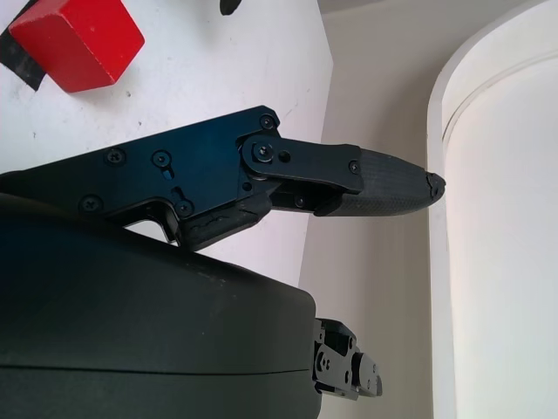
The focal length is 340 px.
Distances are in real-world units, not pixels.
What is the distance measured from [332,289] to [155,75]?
741 mm

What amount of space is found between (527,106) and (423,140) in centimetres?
30.6

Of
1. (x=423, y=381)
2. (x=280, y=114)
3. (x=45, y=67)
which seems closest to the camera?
(x=45, y=67)

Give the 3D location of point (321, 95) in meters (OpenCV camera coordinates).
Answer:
(0.092, -0.301, 0.899)

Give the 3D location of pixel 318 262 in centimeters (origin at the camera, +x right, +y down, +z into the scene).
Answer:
(9.2, 14.8, 97.8)

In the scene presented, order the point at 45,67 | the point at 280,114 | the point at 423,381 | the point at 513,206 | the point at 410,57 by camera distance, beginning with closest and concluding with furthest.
the point at 45,67
the point at 280,114
the point at 423,381
the point at 513,206
the point at 410,57

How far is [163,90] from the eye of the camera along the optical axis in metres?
0.336

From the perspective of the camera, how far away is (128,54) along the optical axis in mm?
231

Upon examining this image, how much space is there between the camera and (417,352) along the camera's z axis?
31.27 inches

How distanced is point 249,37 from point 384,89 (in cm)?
76.7

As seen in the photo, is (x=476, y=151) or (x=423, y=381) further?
(x=476, y=151)

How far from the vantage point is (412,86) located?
111.5 cm

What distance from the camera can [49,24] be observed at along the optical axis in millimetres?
196

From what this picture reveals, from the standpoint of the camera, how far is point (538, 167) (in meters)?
0.894

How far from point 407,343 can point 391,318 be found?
2.68 inches

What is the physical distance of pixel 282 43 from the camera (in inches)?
24.59

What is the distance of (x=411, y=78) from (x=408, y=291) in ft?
2.318

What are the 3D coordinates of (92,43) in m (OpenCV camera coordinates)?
(-0.118, -0.102, 0.206)

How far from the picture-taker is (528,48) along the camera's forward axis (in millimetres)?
992

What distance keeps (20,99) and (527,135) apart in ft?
3.684

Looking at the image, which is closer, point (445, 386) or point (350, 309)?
point (445, 386)

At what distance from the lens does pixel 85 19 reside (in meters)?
0.201
